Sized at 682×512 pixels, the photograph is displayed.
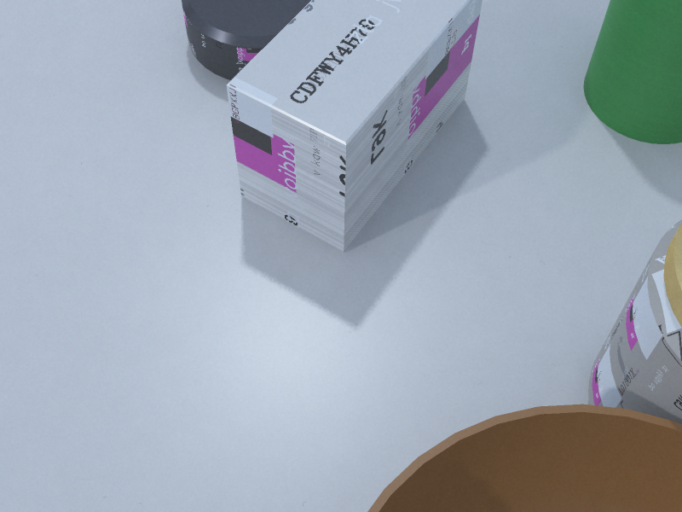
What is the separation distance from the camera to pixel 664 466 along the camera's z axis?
32.4 cm

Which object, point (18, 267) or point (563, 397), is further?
point (18, 267)

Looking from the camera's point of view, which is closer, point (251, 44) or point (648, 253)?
point (648, 253)

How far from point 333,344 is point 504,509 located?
0.11 m

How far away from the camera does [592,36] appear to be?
52.0 centimetres

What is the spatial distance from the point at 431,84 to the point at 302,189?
0.08m

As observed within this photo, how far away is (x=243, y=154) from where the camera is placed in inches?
16.52

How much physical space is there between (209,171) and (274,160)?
66 mm

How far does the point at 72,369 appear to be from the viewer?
39.7 centimetres

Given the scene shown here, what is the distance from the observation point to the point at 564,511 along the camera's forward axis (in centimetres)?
34.0

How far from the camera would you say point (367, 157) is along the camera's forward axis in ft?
1.30

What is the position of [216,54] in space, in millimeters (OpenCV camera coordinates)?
(-67, -109, 479)

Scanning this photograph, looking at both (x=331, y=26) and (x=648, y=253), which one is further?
(x=648, y=253)

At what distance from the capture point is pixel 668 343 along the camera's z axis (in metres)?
0.30

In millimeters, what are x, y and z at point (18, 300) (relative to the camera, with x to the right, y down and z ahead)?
(-151, 21, 417)

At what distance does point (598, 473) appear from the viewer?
1.092 feet

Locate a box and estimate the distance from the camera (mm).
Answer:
(347,107), 378 mm

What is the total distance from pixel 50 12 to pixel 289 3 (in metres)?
0.15
